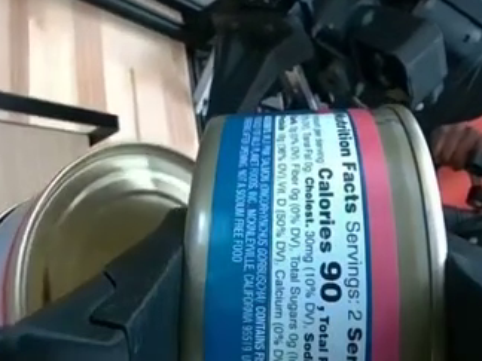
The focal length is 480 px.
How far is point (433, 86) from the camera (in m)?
0.300
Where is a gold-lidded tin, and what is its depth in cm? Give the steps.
Location: (316, 233)
Endpoints: (186, 259), (444, 259)
Apparent size = 444 − 186 = 258 px
Actual size ≈ 4.4 cm
Distance from the camera = focal length × actual size / apparent size = 480 × 4.4 / 258 = 8.2 cm
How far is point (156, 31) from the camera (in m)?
0.662
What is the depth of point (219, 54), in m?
0.287
